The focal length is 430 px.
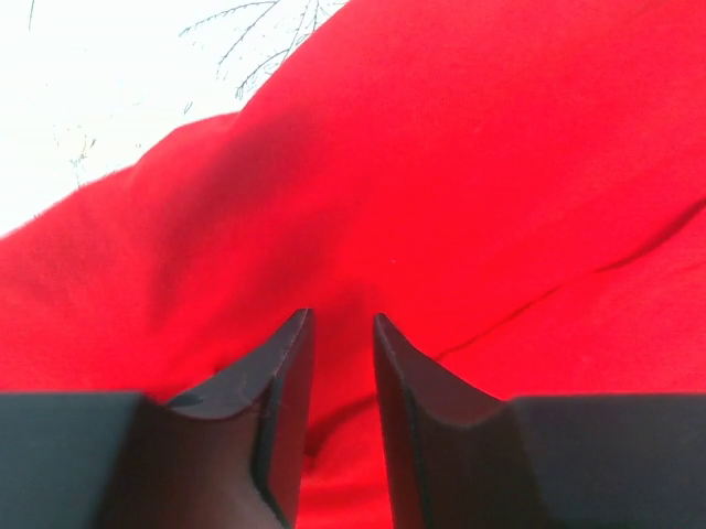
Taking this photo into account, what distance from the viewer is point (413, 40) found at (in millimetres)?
135

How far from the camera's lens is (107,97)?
0.157 meters

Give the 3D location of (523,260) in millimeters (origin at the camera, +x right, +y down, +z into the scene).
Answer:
(67, -3, 162)

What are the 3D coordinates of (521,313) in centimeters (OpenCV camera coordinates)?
(7.0, 1.8, 17.2)

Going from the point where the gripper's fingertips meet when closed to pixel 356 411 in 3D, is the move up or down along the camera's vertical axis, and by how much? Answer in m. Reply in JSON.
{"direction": "down", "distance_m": 0.043}

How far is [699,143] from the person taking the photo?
0.147m

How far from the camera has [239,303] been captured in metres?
0.171

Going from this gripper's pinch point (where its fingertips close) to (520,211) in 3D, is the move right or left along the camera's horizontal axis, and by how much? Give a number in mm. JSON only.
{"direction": "right", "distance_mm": 64}

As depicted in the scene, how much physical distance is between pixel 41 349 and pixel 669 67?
257mm

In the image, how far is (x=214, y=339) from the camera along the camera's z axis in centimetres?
17.8

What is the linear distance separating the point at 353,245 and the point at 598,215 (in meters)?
0.089

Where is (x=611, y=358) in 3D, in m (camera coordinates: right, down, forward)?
(0.110, 0.037, 0.176)

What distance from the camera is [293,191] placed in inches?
5.99

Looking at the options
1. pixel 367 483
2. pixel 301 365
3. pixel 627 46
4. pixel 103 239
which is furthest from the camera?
pixel 367 483

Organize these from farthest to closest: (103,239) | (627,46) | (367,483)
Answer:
1. (367,483)
2. (103,239)
3. (627,46)

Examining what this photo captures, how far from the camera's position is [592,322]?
0.171m

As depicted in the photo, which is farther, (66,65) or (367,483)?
(367,483)

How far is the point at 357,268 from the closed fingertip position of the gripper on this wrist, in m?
0.024

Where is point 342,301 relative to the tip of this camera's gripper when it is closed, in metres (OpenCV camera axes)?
(0.001, -0.005, 0.020)

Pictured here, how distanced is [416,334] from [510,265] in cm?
4.6

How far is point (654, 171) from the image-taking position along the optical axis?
0.150 metres

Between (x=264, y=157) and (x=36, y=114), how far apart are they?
90 mm

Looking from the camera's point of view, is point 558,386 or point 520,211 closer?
point 520,211

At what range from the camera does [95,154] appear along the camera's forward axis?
0.164m

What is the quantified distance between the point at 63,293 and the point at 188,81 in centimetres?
9.9

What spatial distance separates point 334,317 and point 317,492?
3.36 inches
